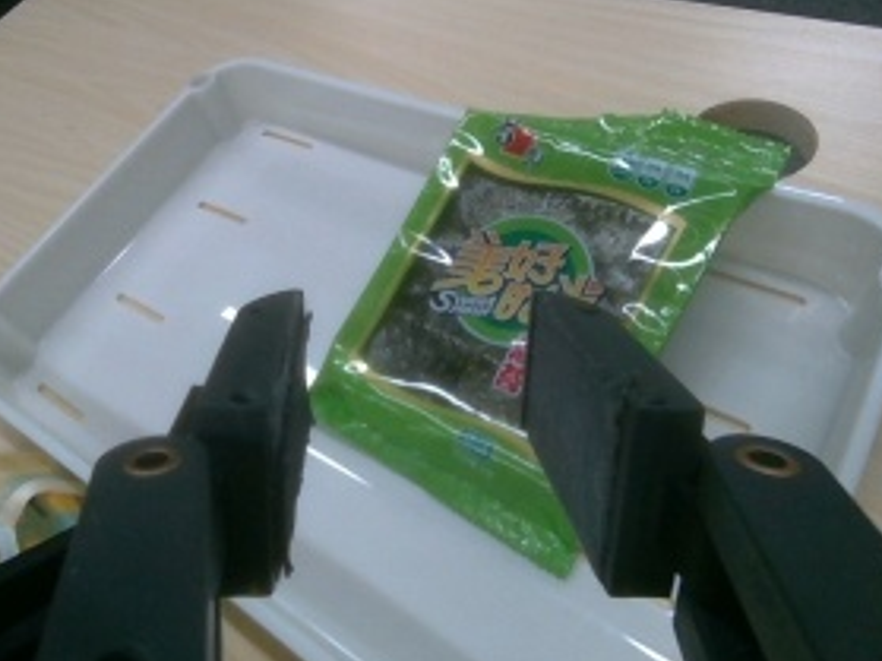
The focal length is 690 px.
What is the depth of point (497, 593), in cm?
22.1
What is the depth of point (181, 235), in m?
0.351
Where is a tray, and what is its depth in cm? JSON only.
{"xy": [248, 207], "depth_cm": 35.1}
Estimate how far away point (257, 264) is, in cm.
32.7
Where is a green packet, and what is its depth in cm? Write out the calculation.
Location: (583, 210)
Opposite edges: (433, 492), (629, 117)
Size in pixels = sqrt((629 - 433)^2 + (492 - 117)^2) = 423 px
Real size: about 15.4 cm
Distance = focal length * real size / size in pixels = 690 * 15.4 / 423 = 25.1 cm
